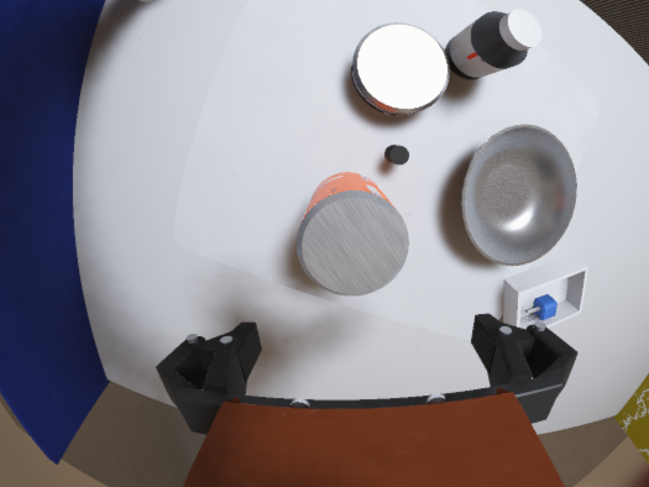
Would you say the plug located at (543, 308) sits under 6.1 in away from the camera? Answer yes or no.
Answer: no
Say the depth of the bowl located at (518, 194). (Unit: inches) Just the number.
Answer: 10.7
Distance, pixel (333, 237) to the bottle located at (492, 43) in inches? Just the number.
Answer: 7.3
